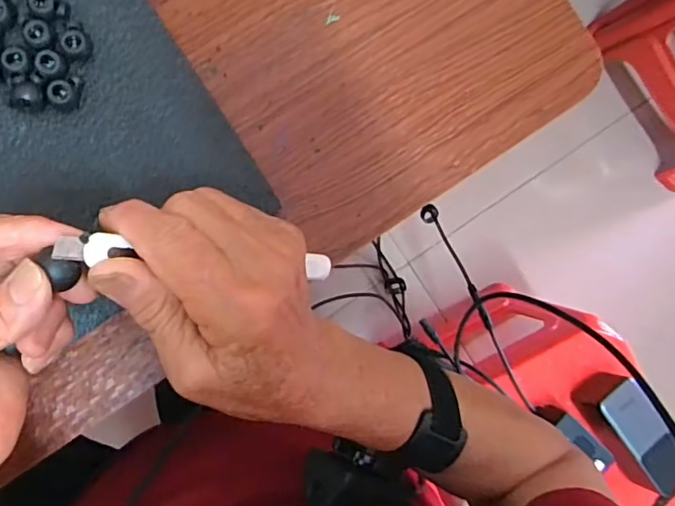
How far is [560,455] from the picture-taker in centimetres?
33.4

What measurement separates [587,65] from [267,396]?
323 mm

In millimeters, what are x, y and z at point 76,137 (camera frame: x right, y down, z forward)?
(-156, -69, 308)

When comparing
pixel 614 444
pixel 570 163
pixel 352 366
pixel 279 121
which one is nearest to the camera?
pixel 352 366

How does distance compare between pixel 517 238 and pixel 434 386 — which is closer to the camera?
pixel 434 386

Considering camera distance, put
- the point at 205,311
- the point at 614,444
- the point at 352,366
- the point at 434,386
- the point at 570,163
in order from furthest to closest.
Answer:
the point at 570,163
the point at 614,444
the point at 434,386
the point at 352,366
the point at 205,311

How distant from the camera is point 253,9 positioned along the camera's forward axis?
34.6 cm

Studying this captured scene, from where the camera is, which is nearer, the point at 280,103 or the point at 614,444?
the point at 280,103

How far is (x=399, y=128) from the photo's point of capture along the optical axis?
0.368 meters

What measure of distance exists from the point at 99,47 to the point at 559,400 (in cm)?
64.0

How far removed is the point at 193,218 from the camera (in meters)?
0.213

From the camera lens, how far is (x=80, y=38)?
304mm

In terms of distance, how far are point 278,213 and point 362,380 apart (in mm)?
122

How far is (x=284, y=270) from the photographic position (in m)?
0.216

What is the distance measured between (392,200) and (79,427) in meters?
0.240

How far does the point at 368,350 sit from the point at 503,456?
104 millimetres

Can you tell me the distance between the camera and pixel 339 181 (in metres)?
0.355

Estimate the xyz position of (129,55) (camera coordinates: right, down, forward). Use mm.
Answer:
(-127, -120, 318)

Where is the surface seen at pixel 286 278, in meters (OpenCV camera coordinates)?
(-0.021, 0.010, 0.217)

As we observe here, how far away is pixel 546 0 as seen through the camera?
38.5 cm

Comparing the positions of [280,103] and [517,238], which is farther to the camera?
[517,238]

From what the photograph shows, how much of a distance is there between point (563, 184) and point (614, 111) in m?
0.151

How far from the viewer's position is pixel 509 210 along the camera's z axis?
1123 millimetres
